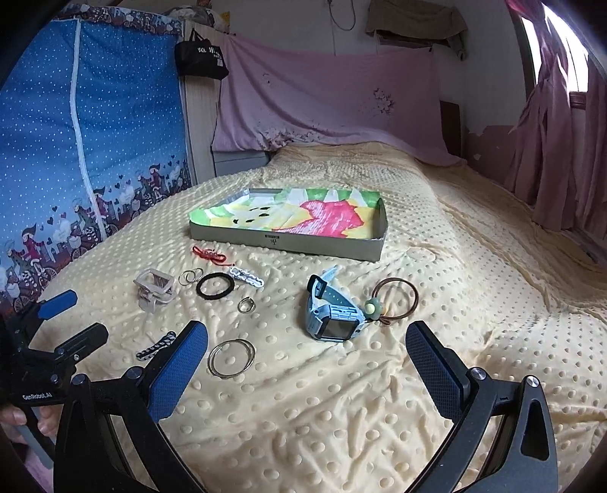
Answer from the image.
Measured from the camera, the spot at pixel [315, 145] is 135.2 centimeters away.
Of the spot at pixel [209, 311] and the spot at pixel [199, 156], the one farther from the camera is the spot at pixel [199, 156].
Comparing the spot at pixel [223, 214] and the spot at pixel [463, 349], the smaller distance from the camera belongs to the spot at pixel [463, 349].
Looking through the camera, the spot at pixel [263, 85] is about 142.8 centimeters away.
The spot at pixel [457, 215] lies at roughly 62.6 centimeters from the camera.
